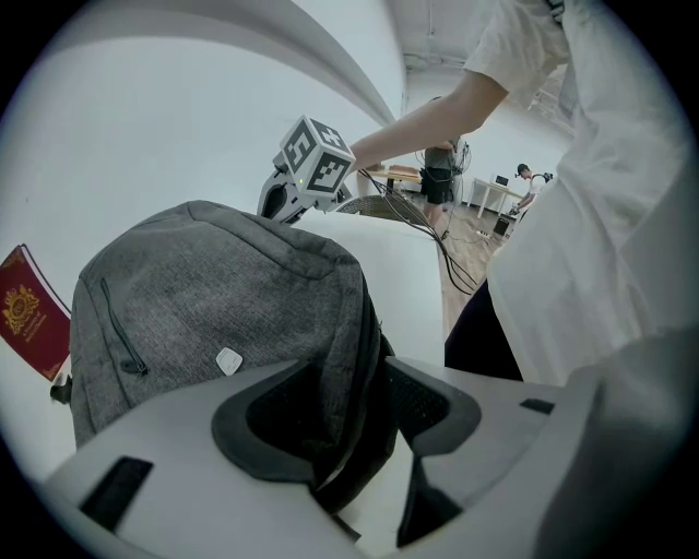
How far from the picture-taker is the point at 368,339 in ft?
0.387

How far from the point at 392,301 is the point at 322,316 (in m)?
0.090

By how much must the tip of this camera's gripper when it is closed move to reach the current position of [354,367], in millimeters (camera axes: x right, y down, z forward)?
(-4, 6, -8)

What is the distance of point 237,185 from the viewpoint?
0.444 metres

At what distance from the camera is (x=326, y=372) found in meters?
0.100

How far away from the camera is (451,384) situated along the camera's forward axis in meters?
0.063

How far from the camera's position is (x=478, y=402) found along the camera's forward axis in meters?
0.047

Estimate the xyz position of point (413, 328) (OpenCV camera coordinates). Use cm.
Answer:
(6.7, 5.1, 16.0)

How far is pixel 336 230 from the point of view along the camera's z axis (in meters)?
0.320

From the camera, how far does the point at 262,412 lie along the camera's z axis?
0.059 metres

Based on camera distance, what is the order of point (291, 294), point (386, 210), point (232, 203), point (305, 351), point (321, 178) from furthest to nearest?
point (386, 210)
point (232, 203)
point (321, 178)
point (291, 294)
point (305, 351)

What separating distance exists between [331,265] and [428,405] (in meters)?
0.130

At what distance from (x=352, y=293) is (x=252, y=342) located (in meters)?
0.090

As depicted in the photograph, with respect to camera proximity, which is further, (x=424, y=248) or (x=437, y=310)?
(x=424, y=248)

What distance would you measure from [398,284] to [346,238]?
137 mm

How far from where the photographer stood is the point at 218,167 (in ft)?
1.181

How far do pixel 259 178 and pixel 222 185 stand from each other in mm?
160

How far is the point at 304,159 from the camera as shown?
16.7 cm

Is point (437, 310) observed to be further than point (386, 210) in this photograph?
No

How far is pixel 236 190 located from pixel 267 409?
0.623m

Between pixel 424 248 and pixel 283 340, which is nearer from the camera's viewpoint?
pixel 283 340

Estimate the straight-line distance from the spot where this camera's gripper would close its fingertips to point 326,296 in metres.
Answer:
0.058

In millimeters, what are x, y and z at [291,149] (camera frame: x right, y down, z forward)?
(-74, -168, 174)

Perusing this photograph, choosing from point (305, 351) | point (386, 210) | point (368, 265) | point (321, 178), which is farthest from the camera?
point (386, 210)

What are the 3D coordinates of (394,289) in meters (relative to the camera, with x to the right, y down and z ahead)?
(0.057, 0.014, 0.201)

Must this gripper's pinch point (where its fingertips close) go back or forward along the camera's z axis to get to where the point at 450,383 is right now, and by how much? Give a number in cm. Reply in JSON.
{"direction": "back", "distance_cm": 4.5}

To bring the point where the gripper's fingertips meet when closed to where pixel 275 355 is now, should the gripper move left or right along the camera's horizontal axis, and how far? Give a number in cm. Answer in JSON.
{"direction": "left", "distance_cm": 6.7}
